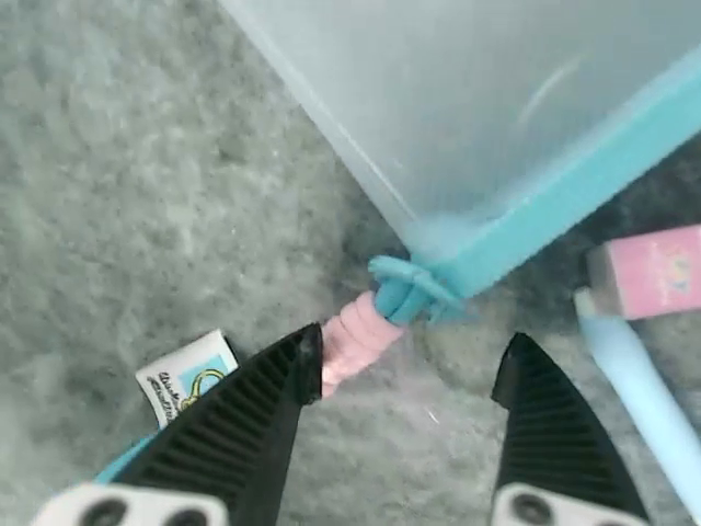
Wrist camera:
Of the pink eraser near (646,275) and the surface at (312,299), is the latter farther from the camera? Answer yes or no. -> yes
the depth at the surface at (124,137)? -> 13.6 cm
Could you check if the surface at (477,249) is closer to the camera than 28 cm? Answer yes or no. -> yes
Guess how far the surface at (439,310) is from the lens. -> 12.9 cm
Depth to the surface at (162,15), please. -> 12.5 cm
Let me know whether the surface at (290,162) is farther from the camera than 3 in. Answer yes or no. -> yes
